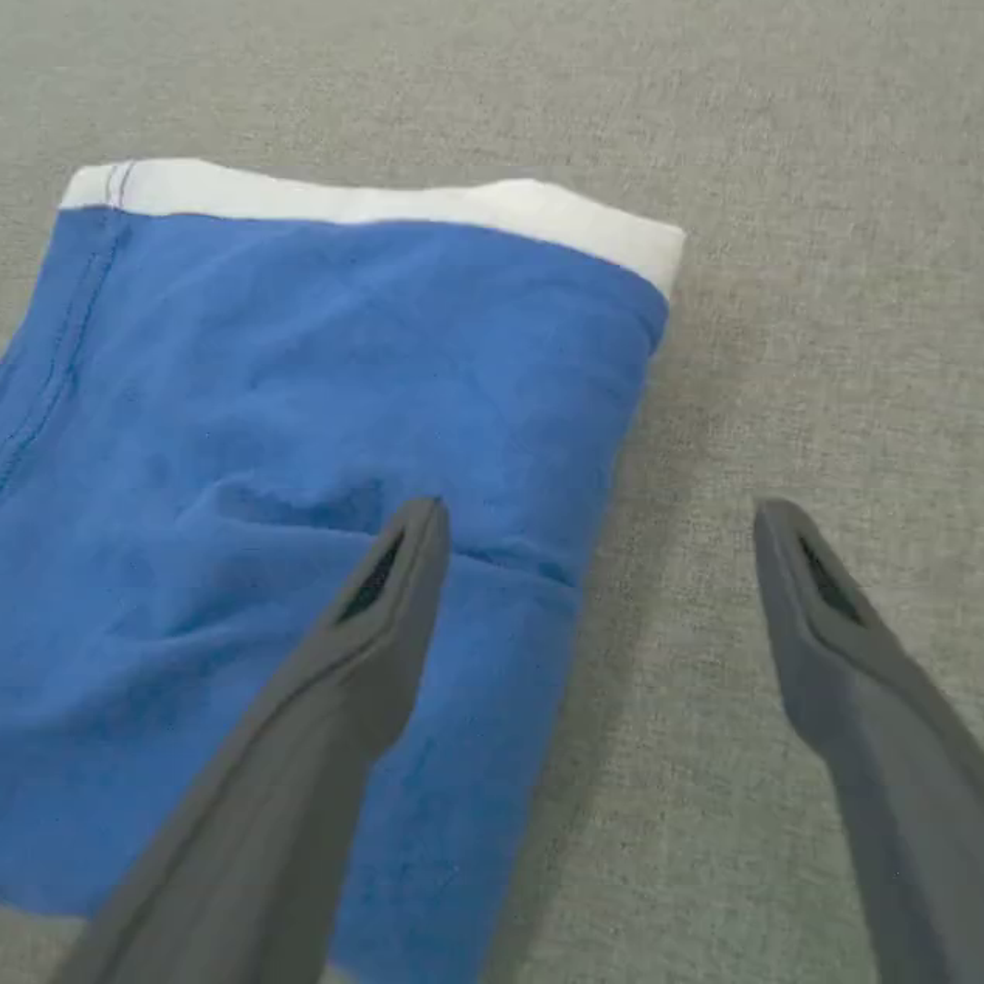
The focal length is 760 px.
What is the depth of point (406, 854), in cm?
12.4
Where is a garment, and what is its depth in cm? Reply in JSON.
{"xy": [307, 354], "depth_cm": 15.4}
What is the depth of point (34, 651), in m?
0.15
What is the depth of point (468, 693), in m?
0.13
